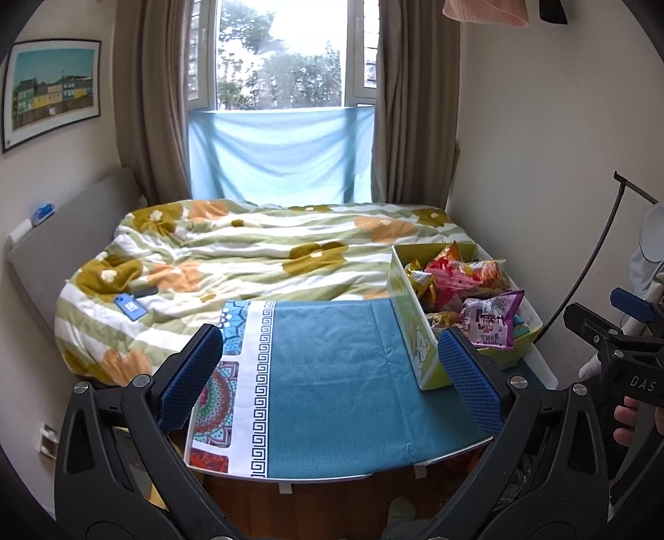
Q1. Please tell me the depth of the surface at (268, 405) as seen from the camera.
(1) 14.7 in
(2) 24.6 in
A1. 1

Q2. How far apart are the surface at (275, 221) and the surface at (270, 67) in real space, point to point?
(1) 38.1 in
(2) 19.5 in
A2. 1

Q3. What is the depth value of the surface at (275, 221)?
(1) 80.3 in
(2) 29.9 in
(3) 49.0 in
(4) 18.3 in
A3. 3

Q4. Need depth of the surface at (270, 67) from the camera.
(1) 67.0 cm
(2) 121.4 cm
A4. 2

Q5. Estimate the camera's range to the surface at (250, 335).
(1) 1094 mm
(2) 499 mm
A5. 2

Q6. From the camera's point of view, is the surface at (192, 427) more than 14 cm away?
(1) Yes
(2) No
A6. 1

